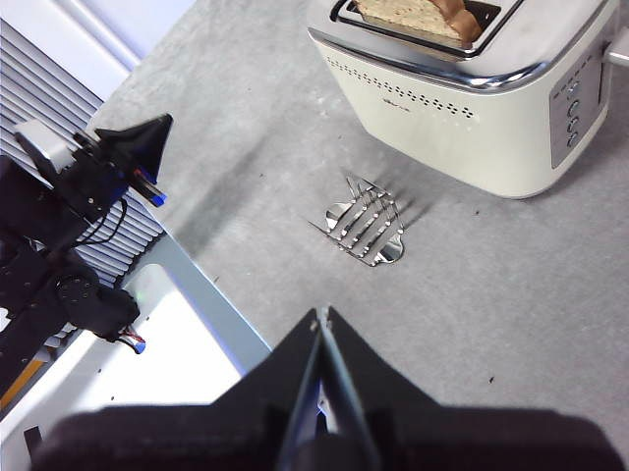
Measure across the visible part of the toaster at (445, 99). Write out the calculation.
Real size ≈ 23.9 cm
Endpoints: (347, 99), (608, 99)
Size in the image = 608 - 347 = 261 px
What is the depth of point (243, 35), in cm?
77.0
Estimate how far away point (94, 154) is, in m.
0.451
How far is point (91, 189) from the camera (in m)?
0.449
